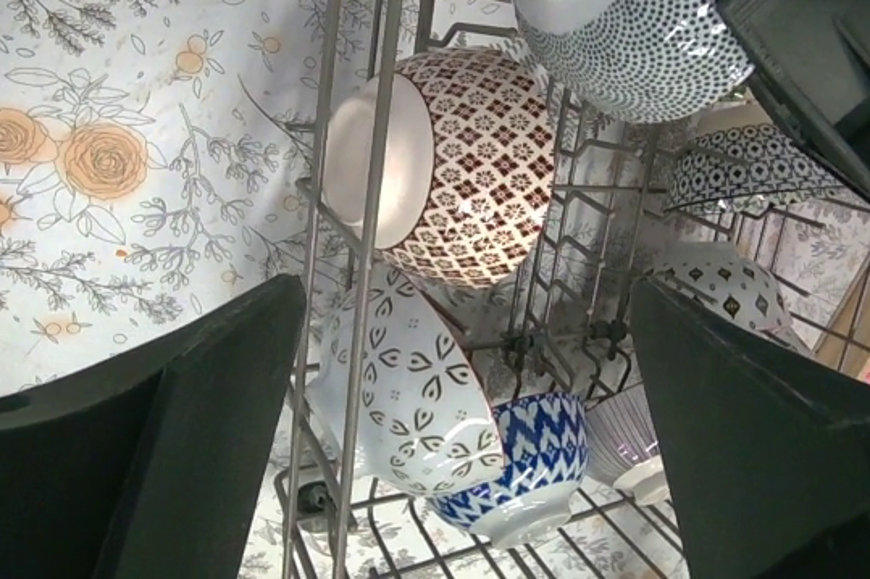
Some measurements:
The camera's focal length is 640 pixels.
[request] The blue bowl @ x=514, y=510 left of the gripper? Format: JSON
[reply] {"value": false}
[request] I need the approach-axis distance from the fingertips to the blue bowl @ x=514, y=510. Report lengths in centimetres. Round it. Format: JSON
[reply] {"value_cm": 1}
